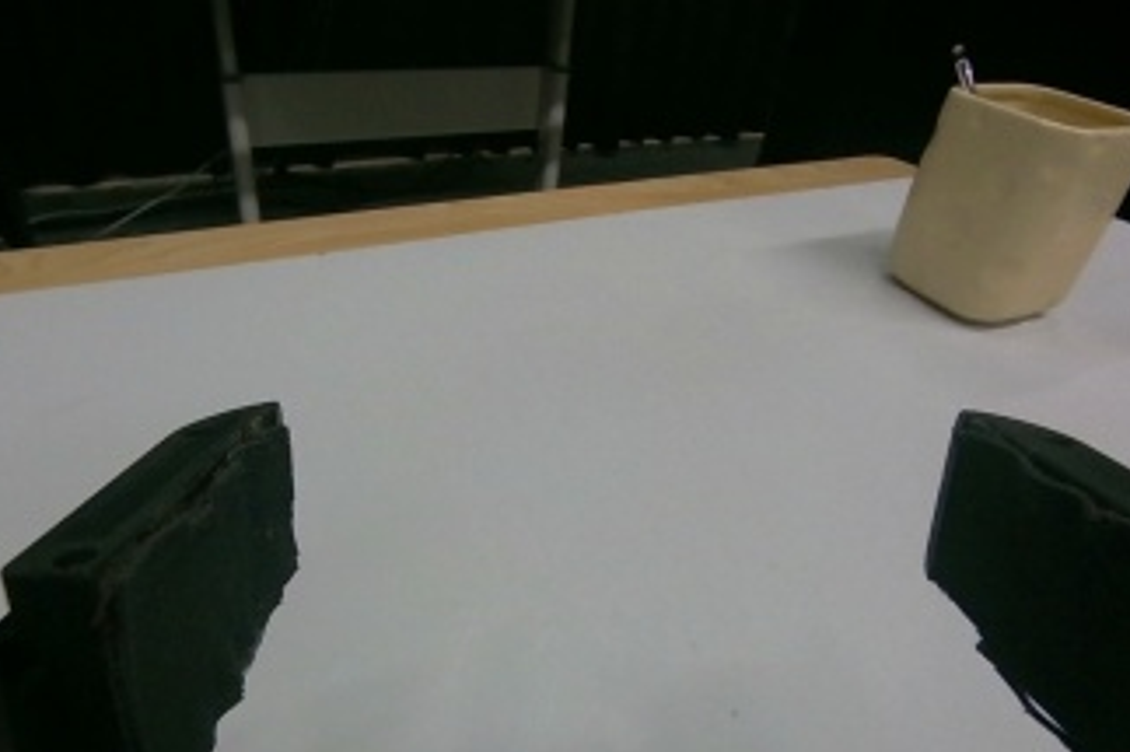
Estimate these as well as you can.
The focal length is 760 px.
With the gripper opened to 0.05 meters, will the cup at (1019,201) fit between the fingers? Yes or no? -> No.
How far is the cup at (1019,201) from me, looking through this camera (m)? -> 0.381
